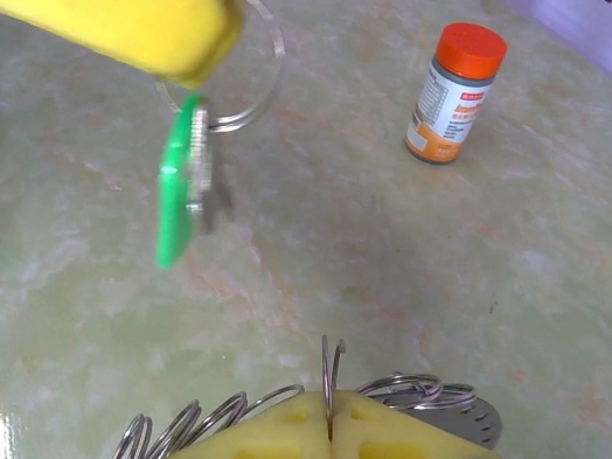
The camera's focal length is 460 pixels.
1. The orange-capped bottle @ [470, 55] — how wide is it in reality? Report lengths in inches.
Probably around 1.9 inches.
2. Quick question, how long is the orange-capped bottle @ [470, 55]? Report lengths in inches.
That's around 4.5 inches.
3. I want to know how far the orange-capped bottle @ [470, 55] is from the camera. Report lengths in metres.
The orange-capped bottle @ [470, 55] sits about 0.334 metres away.
